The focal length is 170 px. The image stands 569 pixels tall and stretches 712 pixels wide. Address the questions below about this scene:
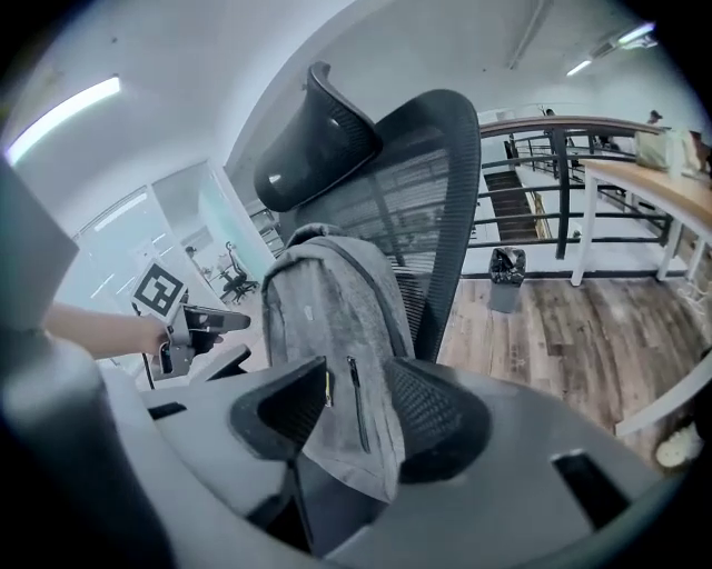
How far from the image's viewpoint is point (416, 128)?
152mm

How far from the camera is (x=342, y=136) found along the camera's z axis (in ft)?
0.535

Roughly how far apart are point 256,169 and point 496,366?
118.6 centimetres

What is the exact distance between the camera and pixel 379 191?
0.707 ft

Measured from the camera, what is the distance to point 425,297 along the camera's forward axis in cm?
19.3

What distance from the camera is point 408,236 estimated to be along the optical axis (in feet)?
0.665

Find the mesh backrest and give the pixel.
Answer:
(428, 211)

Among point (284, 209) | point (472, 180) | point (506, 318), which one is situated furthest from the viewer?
point (506, 318)

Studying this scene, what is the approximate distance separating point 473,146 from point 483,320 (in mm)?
1038

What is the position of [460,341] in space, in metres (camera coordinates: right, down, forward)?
(0.573, 0.343, 0.826)

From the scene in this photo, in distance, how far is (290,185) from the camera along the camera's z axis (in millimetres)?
311

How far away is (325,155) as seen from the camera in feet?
0.691

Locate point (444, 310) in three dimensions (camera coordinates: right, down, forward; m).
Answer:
(0.096, 0.033, 0.172)

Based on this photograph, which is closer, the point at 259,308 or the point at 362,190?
the point at 362,190

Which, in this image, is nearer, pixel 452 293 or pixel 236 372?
pixel 452 293

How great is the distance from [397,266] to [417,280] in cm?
3.6

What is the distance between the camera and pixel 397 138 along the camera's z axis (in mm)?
173

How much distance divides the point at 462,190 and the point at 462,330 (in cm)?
97.2
